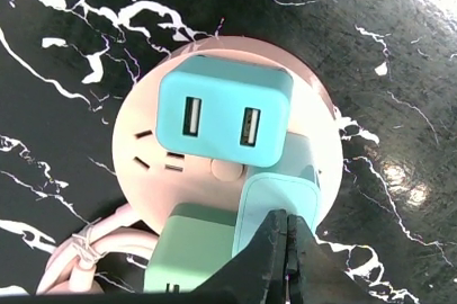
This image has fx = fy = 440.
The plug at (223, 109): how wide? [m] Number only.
0.039
